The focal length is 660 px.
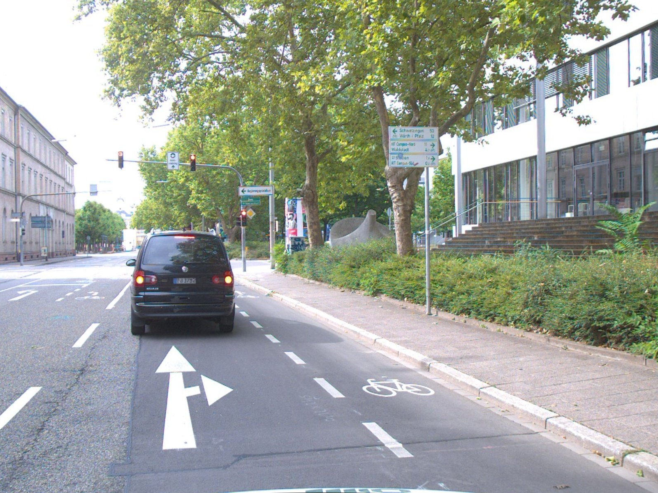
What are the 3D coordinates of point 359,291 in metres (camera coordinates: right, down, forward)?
(0.84, 1.16, 18.08)

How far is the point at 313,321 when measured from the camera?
13545mm

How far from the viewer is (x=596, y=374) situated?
7157 millimetres

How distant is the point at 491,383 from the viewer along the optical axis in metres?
7.07

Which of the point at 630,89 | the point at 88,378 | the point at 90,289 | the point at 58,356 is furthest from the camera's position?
the point at 630,89

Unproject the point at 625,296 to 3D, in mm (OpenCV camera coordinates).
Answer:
(3433, 548, 7721)

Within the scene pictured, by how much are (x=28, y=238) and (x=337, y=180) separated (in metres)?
47.2

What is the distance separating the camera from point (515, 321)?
10.4 m

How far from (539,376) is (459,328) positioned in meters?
3.94

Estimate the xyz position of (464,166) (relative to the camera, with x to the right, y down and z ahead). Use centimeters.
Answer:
(827, -467, 4073)

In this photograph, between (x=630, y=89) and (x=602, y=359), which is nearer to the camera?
(x=602, y=359)

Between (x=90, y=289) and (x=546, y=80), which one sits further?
(x=90, y=289)

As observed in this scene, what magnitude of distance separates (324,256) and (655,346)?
14998mm

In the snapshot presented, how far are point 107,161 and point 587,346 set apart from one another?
2993 cm

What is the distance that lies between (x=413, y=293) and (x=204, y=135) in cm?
4665

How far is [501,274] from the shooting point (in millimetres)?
12105

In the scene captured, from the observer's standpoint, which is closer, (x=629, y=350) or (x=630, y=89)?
(x=629, y=350)

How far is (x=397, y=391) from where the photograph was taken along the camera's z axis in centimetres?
707

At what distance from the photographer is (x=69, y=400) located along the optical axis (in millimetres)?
6544

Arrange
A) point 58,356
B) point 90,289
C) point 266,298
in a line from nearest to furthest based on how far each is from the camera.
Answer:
1. point 58,356
2. point 266,298
3. point 90,289

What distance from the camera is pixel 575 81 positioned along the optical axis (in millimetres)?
12756

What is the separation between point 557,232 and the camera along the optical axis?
22739 mm

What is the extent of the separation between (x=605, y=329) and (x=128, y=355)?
6.35 m
